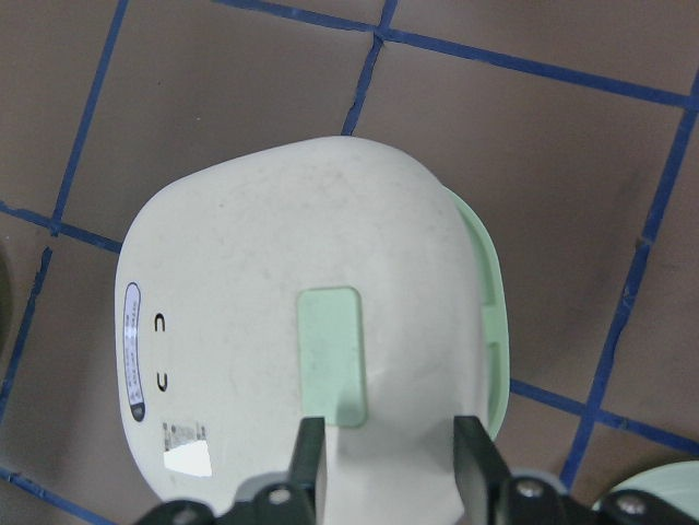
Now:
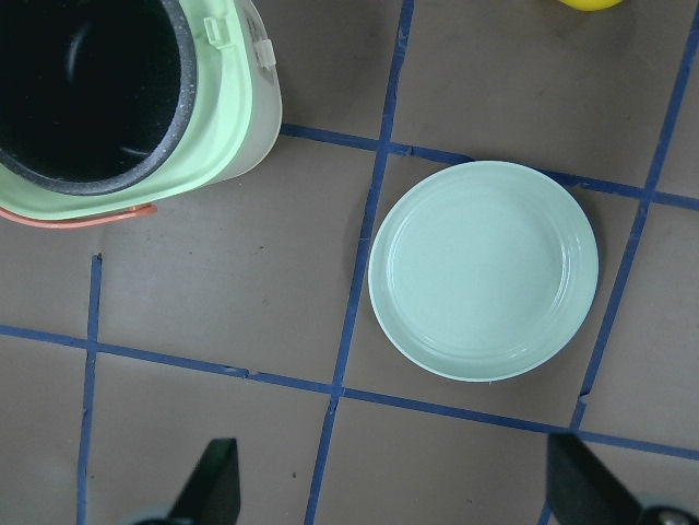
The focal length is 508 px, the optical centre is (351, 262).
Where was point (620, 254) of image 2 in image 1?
out of view
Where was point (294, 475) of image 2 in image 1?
out of view
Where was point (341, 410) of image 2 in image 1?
out of view
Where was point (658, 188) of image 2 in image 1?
out of view
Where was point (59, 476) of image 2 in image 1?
out of view
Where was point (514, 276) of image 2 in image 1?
out of view
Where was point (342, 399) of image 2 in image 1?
out of view
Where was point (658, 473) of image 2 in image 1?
out of view
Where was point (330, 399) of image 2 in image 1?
out of view
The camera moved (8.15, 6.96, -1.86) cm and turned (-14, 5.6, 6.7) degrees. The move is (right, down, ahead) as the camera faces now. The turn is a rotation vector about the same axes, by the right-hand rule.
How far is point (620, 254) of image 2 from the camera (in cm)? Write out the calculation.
Match in image 1: out of view, so can't triangulate
Depth ≈ 46.3 cm
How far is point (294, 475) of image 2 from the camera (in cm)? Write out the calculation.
Match in image 1: out of view, so can't triangulate
Depth ≈ 52.8 cm
